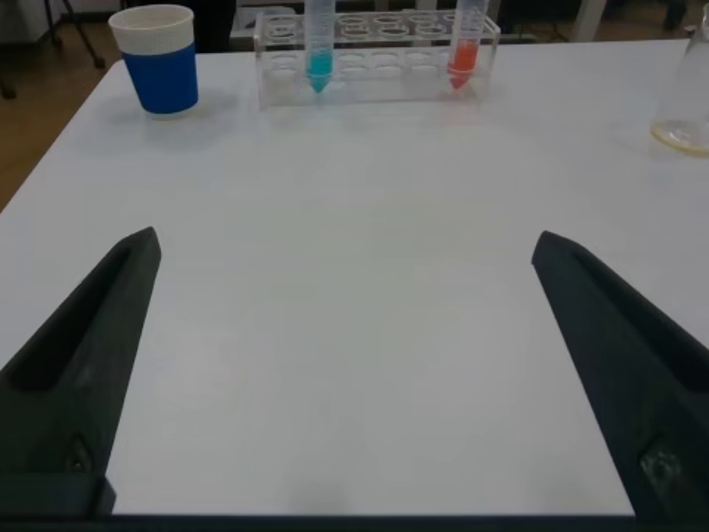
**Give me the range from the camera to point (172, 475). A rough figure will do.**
approximately 22 centimetres

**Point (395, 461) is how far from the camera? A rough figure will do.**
approximately 23 centimetres

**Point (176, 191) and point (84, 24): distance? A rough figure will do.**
approximately 339 centimetres

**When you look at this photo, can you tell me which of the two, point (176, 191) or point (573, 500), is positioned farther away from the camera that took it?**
point (176, 191)

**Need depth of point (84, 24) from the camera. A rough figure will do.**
approximately 294 centimetres

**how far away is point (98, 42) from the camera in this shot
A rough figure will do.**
approximately 269 centimetres

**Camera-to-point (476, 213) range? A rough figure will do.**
approximately 37 centimetres

